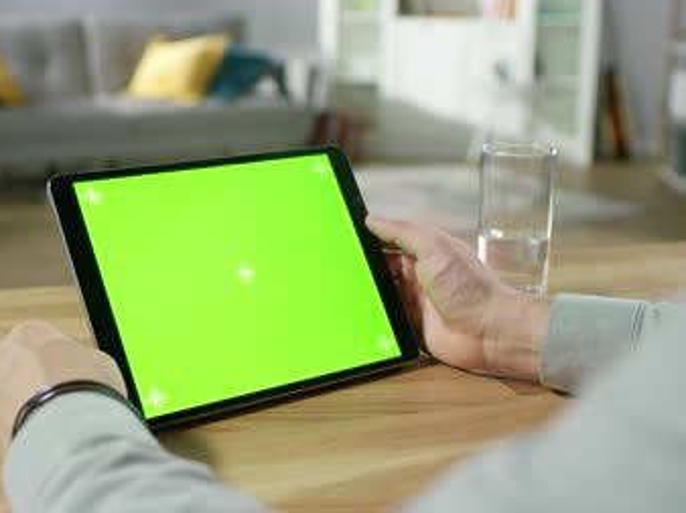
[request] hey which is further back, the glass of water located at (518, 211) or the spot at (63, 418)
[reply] glass of water located at (518, 211)
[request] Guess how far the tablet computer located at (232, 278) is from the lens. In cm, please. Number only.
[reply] 141.2
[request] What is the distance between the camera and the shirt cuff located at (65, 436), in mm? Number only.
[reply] 1152
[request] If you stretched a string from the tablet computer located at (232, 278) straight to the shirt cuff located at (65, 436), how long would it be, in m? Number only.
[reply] 0.299
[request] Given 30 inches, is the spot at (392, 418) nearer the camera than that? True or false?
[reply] false
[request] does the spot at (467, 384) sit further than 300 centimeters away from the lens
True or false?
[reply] false
